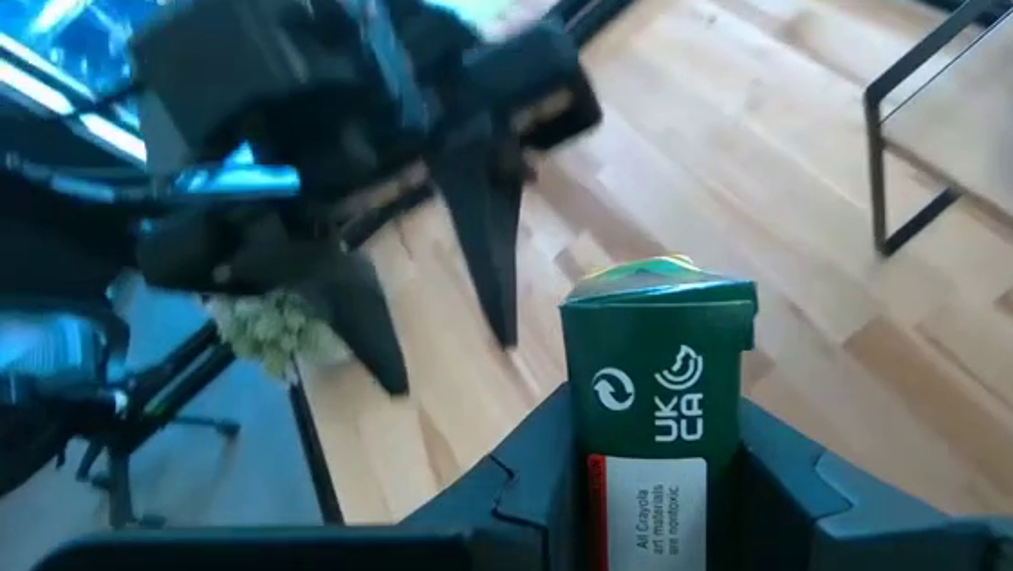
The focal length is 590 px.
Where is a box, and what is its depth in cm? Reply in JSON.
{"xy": [659, 364], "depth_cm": 7.6}
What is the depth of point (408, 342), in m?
0.627
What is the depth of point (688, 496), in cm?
7.7
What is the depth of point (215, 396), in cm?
211.0
